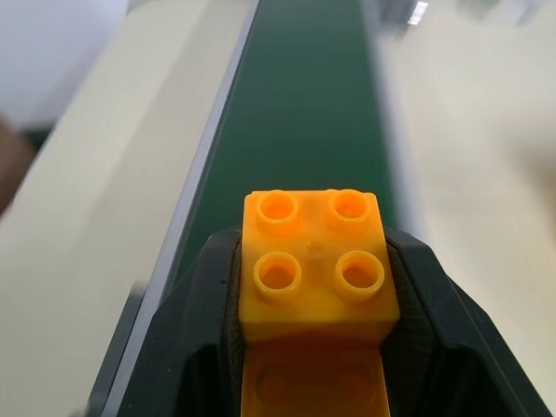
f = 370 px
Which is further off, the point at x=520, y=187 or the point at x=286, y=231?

The point at x=520, y=187

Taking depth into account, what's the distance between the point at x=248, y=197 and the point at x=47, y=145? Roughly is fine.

~26 cm

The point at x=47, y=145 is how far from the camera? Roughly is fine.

~28 cm

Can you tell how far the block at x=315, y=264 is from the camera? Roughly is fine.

~8 cm

